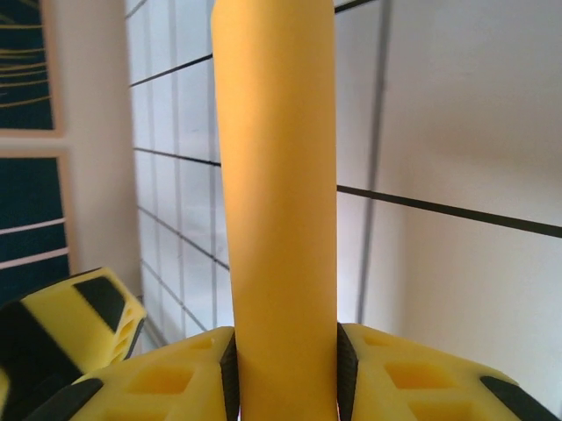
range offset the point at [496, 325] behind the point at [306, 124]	0.081 metres.
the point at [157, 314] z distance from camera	0.584 metres.
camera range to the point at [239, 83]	0.062 metres.
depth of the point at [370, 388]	0.062 metres.
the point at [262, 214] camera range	0.065 metres.
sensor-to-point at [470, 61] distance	0.140 metres.
